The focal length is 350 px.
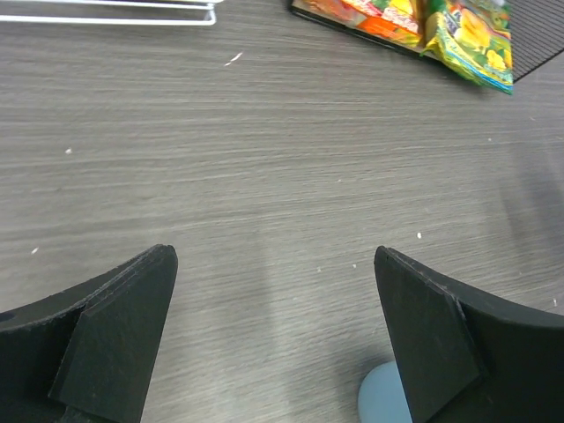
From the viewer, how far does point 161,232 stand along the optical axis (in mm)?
251

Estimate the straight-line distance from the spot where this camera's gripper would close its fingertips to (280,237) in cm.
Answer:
13.3

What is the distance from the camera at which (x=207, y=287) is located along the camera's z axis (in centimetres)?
25.3

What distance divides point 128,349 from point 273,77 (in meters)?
0.277

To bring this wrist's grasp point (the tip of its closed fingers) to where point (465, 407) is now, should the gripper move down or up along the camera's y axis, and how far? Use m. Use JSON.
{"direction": "down", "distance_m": 0.028}

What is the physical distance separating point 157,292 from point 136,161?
0.526 ft

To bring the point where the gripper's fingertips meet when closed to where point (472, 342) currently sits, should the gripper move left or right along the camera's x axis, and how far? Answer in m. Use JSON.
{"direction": "right", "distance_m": 0.046}

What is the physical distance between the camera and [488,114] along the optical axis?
0.415 meters

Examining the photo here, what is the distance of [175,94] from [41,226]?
0.458 ft

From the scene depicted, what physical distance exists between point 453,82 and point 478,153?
3.61 inches

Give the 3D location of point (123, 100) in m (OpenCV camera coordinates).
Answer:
(-0.123, -0.087, 0.266)

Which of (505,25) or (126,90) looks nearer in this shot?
(126,90)

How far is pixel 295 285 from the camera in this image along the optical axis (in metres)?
0.276

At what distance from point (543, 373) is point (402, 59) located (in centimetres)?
39.6

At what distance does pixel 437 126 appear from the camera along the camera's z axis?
0.379 meters

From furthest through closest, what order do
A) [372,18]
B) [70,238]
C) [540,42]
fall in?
[540,42] → [372,18] → [70,238]

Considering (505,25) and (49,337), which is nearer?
(49,337)

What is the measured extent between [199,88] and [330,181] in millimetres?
138

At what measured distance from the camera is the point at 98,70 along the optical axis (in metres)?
0.265

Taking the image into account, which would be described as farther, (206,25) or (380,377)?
(206,25)

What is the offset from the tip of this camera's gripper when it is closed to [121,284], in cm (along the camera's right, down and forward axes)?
(-4.4, 0.2, -4.9)

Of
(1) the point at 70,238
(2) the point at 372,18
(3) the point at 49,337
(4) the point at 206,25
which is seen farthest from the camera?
(2) the point at 372,18

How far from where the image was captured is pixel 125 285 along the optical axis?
101mm

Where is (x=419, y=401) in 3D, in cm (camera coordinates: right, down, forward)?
(4.2, 5.8, 10.6)

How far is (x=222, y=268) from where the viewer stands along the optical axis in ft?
0.852

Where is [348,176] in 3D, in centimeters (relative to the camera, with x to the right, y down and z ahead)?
(6.1, -3.4, 32.1)

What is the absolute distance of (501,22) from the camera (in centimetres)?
40.3
